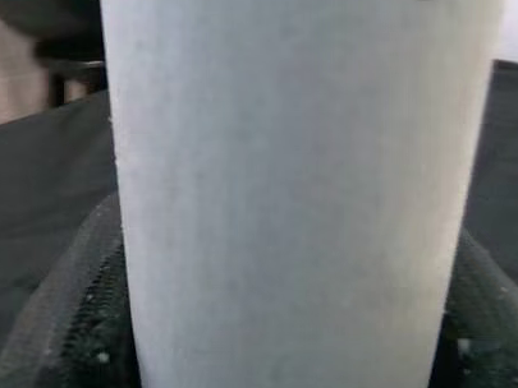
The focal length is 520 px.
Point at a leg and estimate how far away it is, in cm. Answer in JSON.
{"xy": [303, 93], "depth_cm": 4.9}
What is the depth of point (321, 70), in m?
0.05
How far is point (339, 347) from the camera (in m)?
0.05
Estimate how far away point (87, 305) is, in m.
0.06
